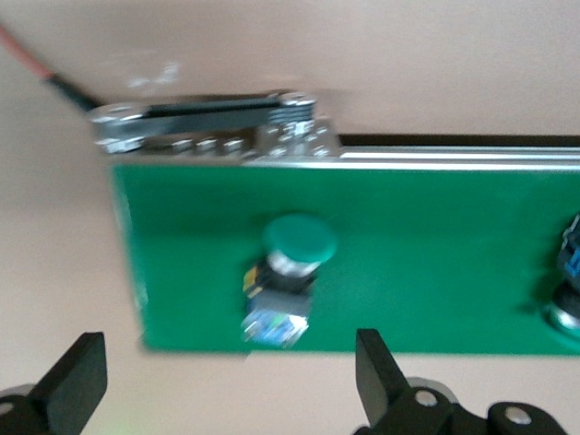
width across the green-capped button at (x=304, y=237) = 3 cm
true length of the green-capped button at (x=304, y=237) = 4 cm
